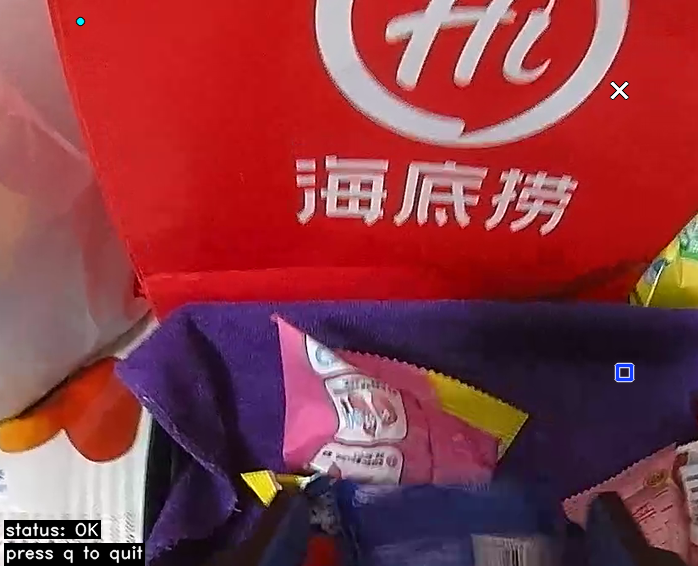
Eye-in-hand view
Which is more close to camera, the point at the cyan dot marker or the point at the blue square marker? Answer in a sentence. Comparing how far the point at the cyan dot marker and the point at the blue square marker are from the camera, the nearer is the point at the cyan dot marker.
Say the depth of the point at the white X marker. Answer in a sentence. The point at the white X marker lies at roughly 136 mm from the camera.
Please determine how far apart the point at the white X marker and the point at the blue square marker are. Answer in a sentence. The Euclidean distance from the point at the white X marker to the point at the blue square marker measures 144 mm.
